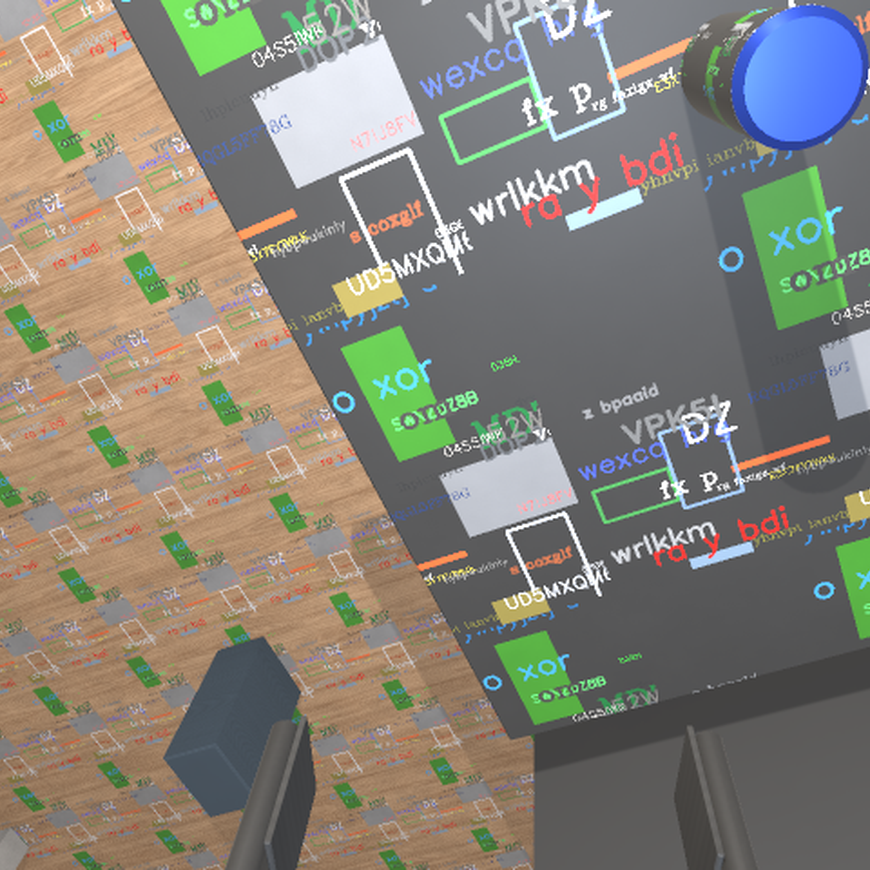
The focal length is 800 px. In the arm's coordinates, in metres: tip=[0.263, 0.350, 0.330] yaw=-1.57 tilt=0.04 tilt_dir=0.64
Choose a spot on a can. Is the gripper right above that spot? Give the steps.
Can: at (778, 73)
Spot straight below the gripper: (523, 235)
Gap right in the image ≈ 0.098 m
Gap up in the image ≈ 0.096 m
Image right, in the arm's axes = (cos(yaw), sin(yaw)) = (cos(-1.57), sin(-1.57)) = (0.001, -1.000)
Image up, in the arm's axes = (-sin(yaw), cos(yaw)) = (1.000, 0.001)
Move = gap right × image right + gap up × image up = 0.098 × (0.001, -1.000) + 0.096 × (1.000, 0.001) = (0.096, -0.098) m
Goal = tip + move = (0.263, 0.350) + (0.096, -0.098) = (0.359, 0.252) m
Distance to move = √(0.096² + (-0.098)²) = 0.137 m
Lined up (within 0.02 m)? 0.137 ≥ 0.02, so no
